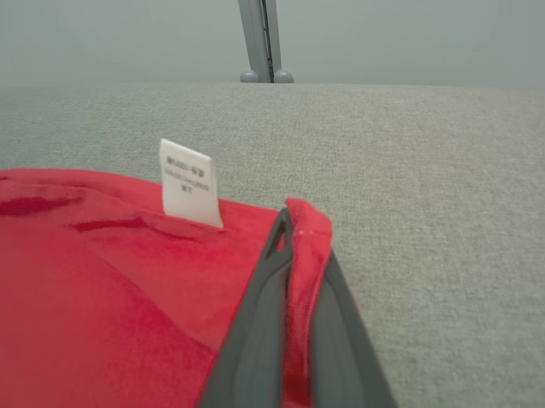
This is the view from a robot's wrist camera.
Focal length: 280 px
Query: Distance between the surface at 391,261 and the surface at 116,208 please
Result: It comes to 15.2 cm.
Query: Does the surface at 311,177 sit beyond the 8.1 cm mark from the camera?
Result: Yes.
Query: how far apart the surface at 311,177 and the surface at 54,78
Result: ~77.8 cm
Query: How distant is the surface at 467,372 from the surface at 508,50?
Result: Roughly 56.4 cm in a straight line.
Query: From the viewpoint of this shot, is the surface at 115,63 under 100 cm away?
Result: Yes.
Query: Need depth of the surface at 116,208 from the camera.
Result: It's 16.2 cm away.
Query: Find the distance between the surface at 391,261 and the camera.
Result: That's 13.6 cm.
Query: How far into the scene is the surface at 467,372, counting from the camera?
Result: Looks like 10.4 cm.
